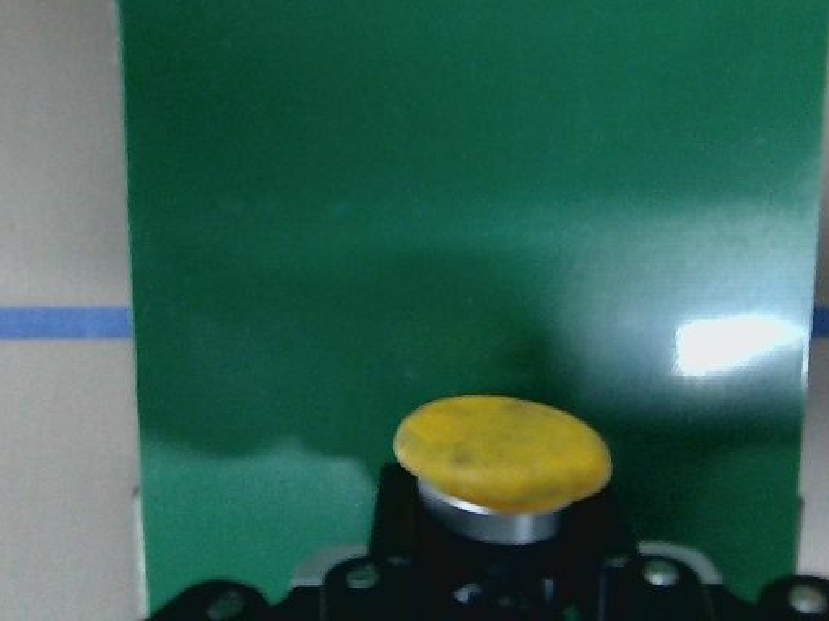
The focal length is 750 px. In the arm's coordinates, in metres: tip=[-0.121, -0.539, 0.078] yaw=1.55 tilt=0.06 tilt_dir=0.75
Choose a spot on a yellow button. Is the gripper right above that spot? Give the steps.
Yellow button: pixel (512, 457)
Spot straight below the gripper: (498, 503)
Gap right in the image ≈ 0.001 m
Gap up in the image ≈ 0.018 m
Image right, in the arm's axes = (cos(yaw), sin(yaw)) = (cos(1.55), sin(1.55)) = (0.021, 1.000)
Image up, in the arm's axes = (-sin(yaw), cos(yaw)) = (-1.000, 0.021)
Move = gap right × image right + gap up × image up = 0.001 × (0.021, 1.000) + 0.018 × (-1.000, 0.021) = (-0.018, 0.001) m
New position = tip + move = (-0.121, -0.539) + (-0.018, 0.001) = (-0.139, -0.538) m
Distance to move = √((-0.018)² + 0.001²) = 0.018 m
Lined up (within 0.02 m)? 0.018 < 0.02, so yes
